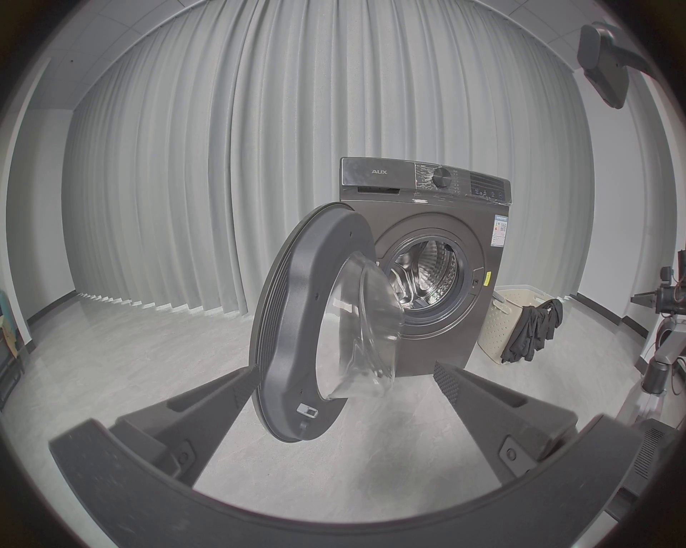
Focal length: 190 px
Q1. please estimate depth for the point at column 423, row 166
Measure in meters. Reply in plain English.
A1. The camera's distance to the point at column 423, row 166 comes out to 0.468 metres.

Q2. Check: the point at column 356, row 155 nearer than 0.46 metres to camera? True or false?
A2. False.

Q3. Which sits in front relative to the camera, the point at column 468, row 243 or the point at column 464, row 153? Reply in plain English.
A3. Of the point at column 468, row 243 and the point at column 464, row 153, the shallower in depth is the point at column 468, row 243.

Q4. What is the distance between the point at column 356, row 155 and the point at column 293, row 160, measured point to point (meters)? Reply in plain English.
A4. The estimated distance from the point at column 293, row 160 to the point at column 356, row 155 is 0.345 metres.

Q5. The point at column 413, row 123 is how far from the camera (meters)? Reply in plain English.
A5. The point at column 413, row 123 has a depth from the camera of 0.844 metres.

